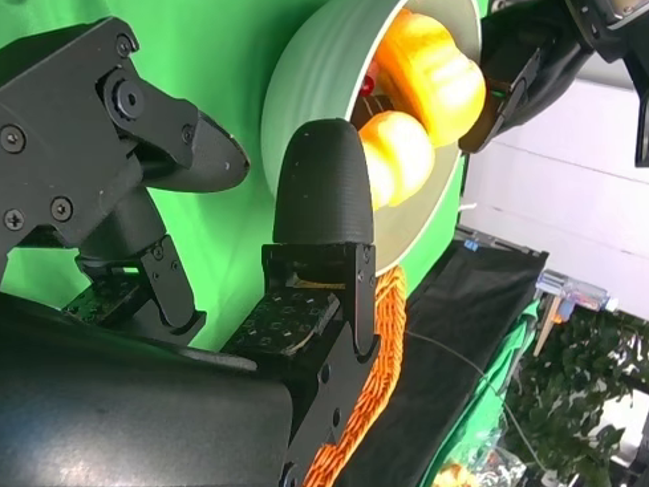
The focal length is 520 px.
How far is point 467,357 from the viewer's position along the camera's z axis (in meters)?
1.085

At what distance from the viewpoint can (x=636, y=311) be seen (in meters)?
2.701

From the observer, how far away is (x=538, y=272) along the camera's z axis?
4.056 feet

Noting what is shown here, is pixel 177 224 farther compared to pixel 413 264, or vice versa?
pixel 413 264

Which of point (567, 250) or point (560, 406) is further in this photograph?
point (560, 406)

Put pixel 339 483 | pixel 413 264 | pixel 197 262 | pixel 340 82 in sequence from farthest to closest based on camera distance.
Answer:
pixel 339 483 > pixel 413 264 > pixel 197 262 > pixel 340 82

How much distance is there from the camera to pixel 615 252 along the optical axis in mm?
2627

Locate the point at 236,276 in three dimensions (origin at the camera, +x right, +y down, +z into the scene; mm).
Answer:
(-66, 25, 385)

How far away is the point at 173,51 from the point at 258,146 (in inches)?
3.87

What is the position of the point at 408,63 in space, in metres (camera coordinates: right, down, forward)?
(0.052, -0.114, 0.333)

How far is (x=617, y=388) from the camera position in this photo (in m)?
4.194

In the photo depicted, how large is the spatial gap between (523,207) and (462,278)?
5.737ft

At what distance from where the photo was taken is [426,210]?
0.429m

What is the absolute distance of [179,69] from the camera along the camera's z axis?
285 millimetres

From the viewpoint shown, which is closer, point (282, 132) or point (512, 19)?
point (282, 132)

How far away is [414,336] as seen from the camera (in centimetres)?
113.6

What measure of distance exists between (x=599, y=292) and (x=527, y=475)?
0.464 m

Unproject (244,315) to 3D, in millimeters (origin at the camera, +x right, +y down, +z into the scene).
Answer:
(-64, 58, 409)

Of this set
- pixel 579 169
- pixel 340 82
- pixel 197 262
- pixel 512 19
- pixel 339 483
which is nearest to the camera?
pixel 340 82

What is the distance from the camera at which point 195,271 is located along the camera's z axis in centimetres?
34.5

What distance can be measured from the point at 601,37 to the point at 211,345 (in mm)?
368

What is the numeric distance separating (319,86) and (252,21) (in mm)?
70

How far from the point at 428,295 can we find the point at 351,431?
2.384ft
